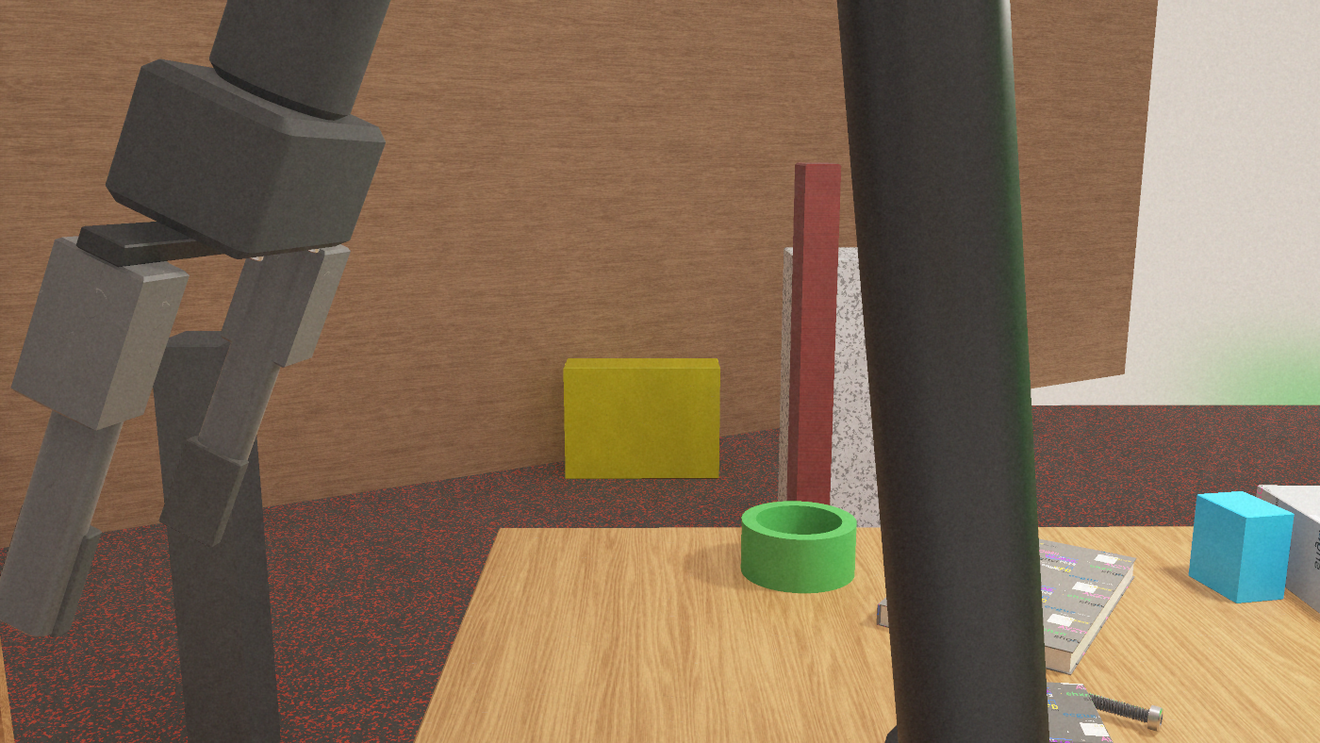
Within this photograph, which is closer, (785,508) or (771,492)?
(785,508)

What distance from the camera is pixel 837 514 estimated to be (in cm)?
97.4

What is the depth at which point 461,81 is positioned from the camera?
12.953 ft

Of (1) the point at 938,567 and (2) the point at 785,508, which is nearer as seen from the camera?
(1) the point at 938,567

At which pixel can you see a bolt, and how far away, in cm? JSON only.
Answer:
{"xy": [1130, 711], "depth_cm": 71.2}

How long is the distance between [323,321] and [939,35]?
0.773ft

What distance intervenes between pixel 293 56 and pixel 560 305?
401.9 cm

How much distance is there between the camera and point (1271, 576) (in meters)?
0.901

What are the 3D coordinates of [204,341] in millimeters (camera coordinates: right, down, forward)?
(-860, -56, 2048)

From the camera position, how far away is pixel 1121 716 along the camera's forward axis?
2.356 feet

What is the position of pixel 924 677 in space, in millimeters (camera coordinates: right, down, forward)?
(76, 88, 312)

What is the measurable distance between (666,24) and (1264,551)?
148.47 inches

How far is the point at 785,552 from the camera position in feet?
3.008

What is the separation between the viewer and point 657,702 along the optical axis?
74.1cm

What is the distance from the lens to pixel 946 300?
0.284 meters

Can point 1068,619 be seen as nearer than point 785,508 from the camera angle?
Yes

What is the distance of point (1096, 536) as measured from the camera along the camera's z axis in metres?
1.056

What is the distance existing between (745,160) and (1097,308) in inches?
96.08
